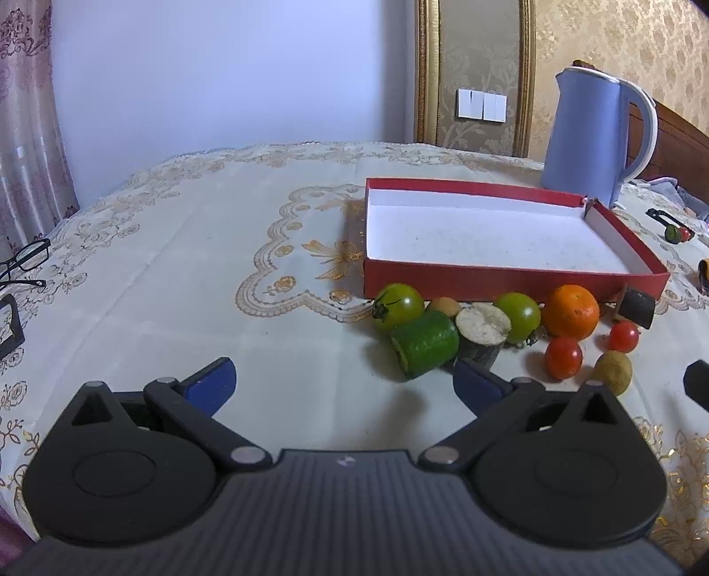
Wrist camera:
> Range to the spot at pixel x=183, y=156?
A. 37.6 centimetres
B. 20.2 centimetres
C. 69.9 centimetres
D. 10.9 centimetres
C
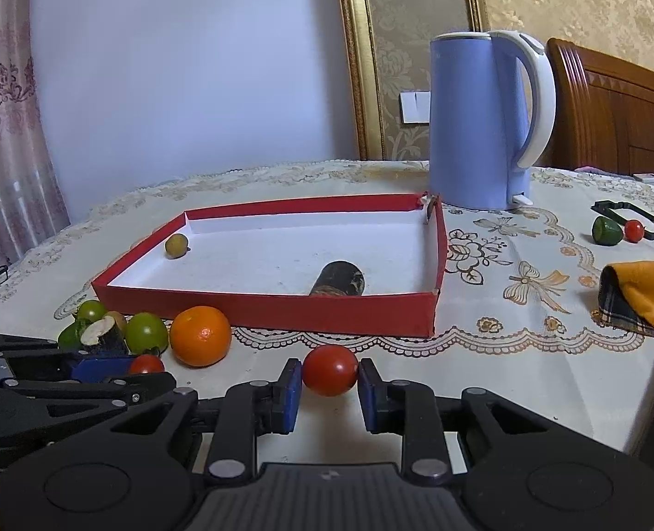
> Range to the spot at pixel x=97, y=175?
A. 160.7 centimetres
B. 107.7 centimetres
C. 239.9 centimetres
B
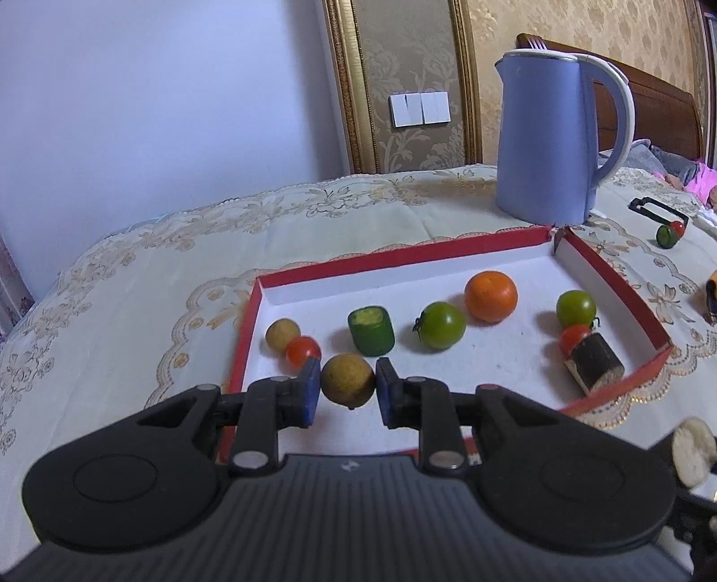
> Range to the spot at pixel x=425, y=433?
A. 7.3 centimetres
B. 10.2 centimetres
A
